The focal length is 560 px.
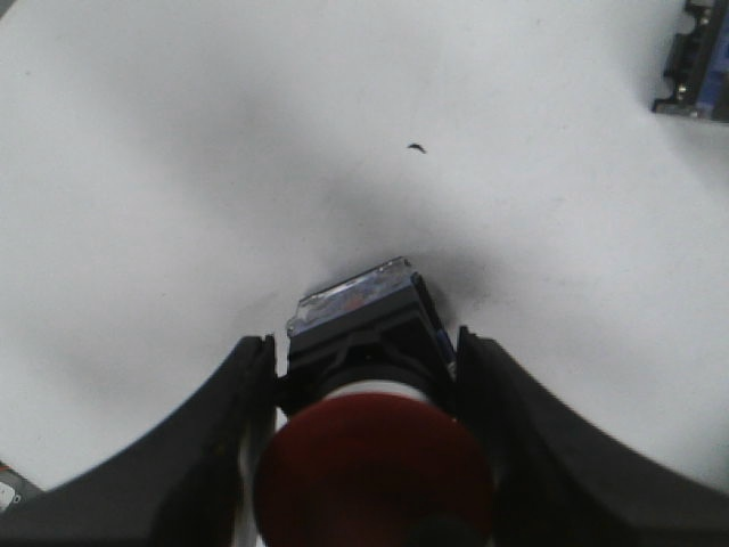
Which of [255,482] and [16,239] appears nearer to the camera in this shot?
[255,482]

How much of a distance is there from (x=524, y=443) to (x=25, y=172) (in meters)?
0.138

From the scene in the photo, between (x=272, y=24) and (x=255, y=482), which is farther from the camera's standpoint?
(x=272, y=24)

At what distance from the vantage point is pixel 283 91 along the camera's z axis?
0.144m

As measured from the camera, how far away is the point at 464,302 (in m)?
0.165

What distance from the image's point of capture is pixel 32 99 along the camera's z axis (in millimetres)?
142

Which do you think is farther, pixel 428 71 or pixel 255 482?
pixel 428 71

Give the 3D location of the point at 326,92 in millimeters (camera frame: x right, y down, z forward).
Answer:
(-10, -40, 145)

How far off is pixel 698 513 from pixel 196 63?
0.443ft

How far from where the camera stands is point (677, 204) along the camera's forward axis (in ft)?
0.523

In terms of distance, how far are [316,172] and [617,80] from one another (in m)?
0.083

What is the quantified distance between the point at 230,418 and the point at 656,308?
0.445 ft

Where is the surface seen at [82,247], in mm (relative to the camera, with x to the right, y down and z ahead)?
(-77, 0, 154)

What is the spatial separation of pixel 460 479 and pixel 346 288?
0.068 meters

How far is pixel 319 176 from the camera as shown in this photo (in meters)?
0.151

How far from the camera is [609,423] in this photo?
179 mm

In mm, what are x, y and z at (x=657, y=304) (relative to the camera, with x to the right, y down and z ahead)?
(87, 17, 168)

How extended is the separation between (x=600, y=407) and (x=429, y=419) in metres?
0.109

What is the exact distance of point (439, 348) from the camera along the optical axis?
12.8 cm

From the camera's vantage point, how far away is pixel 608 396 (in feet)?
0.578

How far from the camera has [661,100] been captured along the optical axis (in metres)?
0.147
